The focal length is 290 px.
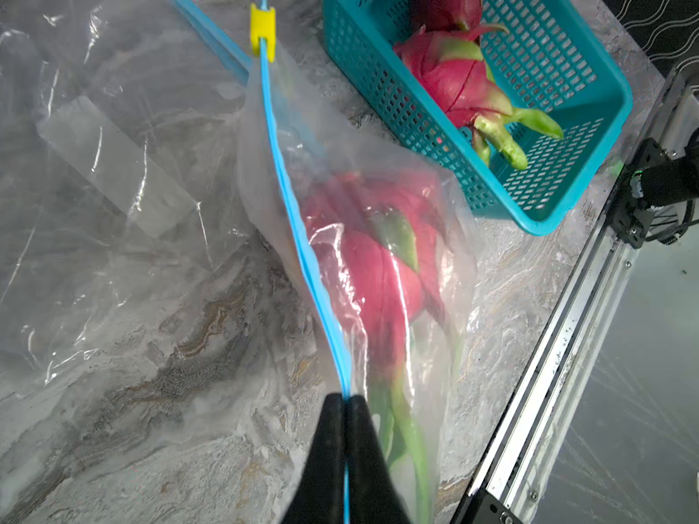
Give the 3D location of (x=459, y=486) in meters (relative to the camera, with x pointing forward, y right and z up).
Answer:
(0.346, 0.126, -0.240)

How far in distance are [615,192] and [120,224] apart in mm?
689

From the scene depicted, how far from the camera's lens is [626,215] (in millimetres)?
461

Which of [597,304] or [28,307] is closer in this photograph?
[28,307]

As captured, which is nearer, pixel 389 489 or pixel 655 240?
pixel 389 489

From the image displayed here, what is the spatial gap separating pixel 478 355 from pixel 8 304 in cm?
47.1

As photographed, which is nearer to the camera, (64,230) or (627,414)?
(64,230)

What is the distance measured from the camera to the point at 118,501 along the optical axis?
0.855ft

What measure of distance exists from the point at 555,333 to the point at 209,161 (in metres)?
0.48

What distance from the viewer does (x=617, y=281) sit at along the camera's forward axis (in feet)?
1.47

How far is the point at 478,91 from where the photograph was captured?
12.08 inches

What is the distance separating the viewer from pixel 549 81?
0.40 metres

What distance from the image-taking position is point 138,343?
273mm

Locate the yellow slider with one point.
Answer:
[263,31]

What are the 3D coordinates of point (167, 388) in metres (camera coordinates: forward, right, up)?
(0.276, -0.168, -0.109)

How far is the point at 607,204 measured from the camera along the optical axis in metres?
0.47

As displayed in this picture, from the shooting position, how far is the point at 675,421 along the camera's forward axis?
446 millimetres

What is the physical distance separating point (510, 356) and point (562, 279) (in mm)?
138
